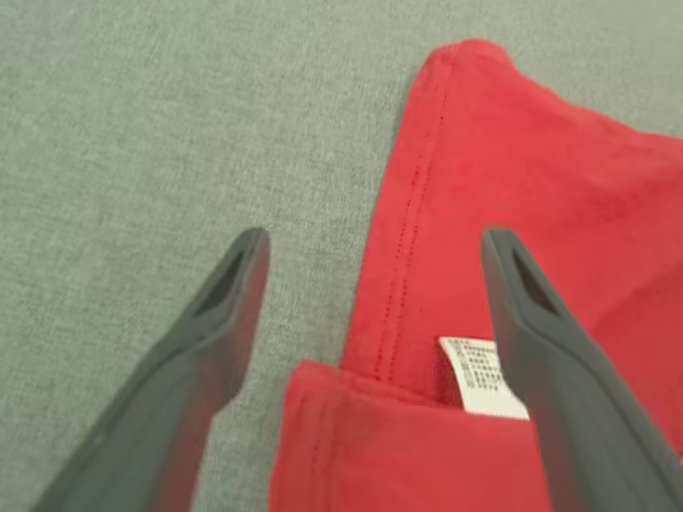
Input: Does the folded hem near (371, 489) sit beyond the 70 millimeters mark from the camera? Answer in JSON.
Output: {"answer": true}
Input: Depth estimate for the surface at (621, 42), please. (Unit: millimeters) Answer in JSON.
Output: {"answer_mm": 290}
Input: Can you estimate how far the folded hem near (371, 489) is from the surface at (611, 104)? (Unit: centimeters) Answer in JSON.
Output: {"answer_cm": 22.0}
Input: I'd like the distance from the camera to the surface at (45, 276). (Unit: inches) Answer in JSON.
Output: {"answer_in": 6.9}
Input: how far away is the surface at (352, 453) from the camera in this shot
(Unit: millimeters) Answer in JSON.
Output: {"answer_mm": 153}
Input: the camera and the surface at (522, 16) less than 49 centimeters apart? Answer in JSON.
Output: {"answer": true}
